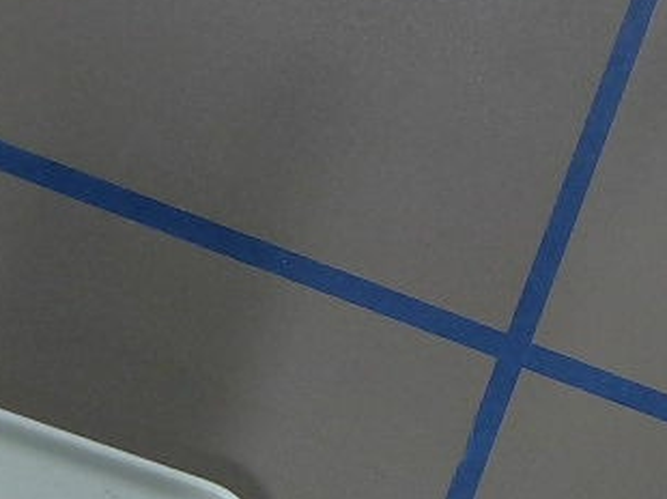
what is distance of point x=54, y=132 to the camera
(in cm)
about 37.0 centimeters
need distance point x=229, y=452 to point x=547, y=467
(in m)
about 0.119 meters
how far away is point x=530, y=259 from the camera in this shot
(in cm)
about 37.3 centimeters
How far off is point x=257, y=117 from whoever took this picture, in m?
about 0.372 meters
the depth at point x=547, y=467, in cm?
about 37.2 centimeters
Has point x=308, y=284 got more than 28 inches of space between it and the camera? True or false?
false
